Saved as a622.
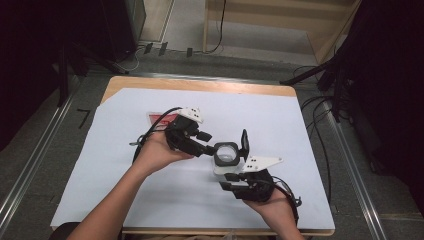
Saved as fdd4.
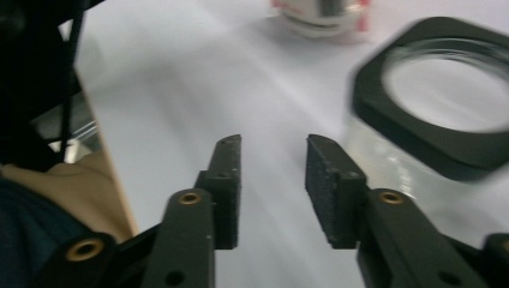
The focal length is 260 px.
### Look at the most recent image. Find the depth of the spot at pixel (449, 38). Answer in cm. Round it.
Roughly 13 cm from the viewpoint.

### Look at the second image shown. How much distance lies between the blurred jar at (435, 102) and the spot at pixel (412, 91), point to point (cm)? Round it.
2 cm

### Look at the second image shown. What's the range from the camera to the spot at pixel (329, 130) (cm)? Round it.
That's 21 cm.

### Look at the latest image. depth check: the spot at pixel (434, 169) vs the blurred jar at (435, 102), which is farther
the blurred jar at (435, 102)

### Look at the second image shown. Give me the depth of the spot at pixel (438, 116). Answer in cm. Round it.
Roughly 20 cm.

